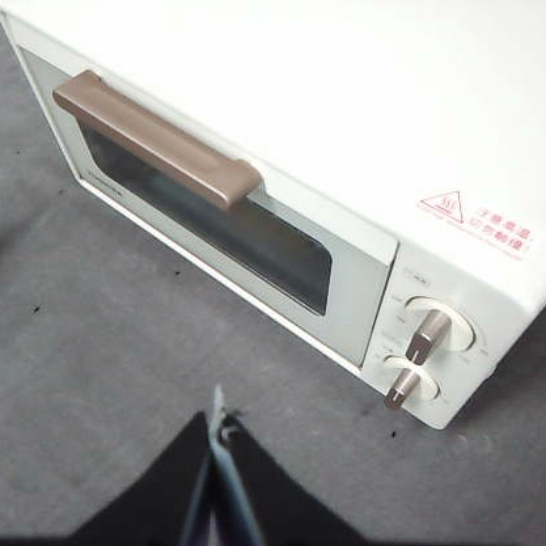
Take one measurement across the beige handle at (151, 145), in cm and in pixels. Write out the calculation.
Actual span ~ 2.5 cm
Endpoints: (142, 160), (167, 121)
Apparent span = sqrt((167 - 142)**2 + (160 - 121)**2) = 46 px
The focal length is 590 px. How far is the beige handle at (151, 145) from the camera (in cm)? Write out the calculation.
Distance = focal length * actual span / apparent span = 590 * 2.5 / 46 = 32.1 cm
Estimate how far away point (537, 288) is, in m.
0.25
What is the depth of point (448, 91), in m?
0.30
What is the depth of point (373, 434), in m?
0.42
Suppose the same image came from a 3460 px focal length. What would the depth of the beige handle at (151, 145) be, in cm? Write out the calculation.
Distance = focal length * actual span / apparent span = 3460 * 2.5 / 46 = 188.0 cm
